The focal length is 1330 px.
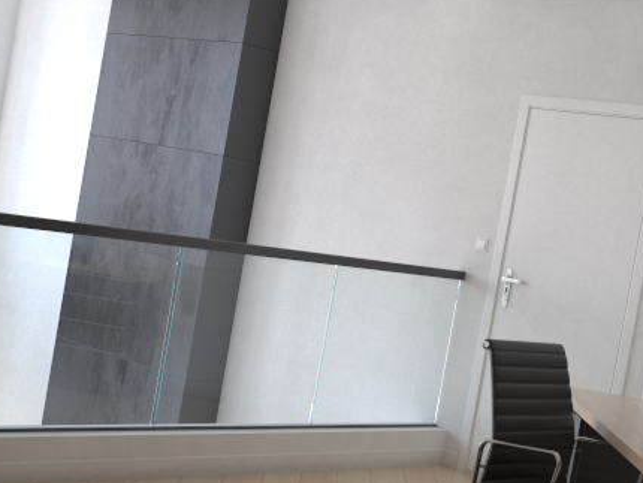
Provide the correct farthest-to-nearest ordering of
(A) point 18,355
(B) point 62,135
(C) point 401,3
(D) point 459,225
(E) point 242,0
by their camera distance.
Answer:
(B) point 62,135 → (E) point 242,0 → (C) point 401,3 → (D) point 459,225 → (A) point 18,355

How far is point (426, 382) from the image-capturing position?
7.43 meters

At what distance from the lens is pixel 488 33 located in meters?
7.54

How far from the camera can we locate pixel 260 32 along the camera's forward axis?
8652 mm

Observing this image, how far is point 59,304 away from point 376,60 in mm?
3174

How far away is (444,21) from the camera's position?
7782 millimetres

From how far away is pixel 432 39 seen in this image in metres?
7.83

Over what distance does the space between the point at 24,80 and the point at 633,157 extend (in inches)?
230

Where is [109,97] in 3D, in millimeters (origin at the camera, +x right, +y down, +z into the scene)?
(-1491, -1016, 9519)

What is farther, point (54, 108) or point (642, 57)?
point (54, 108)

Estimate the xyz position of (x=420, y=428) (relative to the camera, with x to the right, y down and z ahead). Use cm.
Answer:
(56, 104, 738)

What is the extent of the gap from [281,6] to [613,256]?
3.09 meters

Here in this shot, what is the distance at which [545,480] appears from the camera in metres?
4.85

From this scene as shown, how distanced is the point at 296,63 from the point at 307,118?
396mm

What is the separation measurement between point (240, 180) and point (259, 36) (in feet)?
3.08

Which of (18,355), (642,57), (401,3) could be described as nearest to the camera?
(18,355)

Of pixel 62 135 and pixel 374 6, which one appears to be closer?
pixel 374 6

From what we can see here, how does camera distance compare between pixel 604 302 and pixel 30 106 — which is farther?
pixel 30 106

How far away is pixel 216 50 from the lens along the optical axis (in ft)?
28.7

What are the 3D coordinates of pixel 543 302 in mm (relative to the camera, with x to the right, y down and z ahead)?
(1197, 330, 7083)

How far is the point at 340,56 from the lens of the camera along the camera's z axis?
330 inches

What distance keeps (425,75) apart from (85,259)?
287cm

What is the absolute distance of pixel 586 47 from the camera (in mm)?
7048
